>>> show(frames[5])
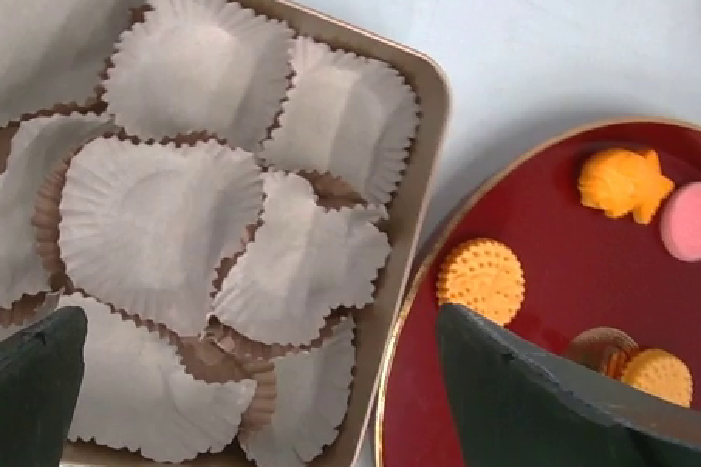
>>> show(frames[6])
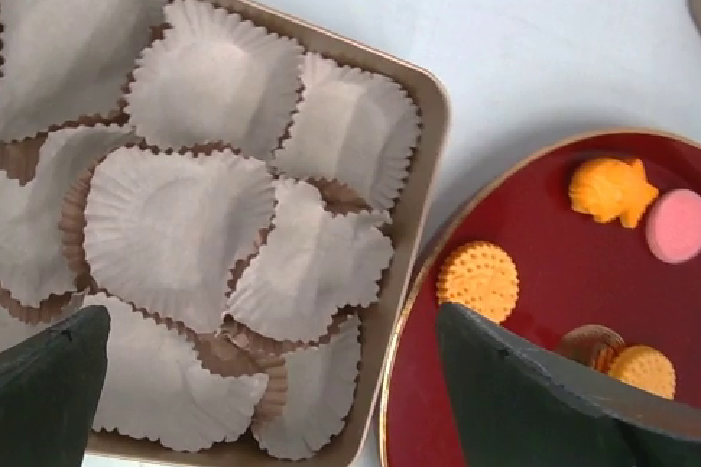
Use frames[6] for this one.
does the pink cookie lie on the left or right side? right
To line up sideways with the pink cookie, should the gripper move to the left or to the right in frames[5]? right
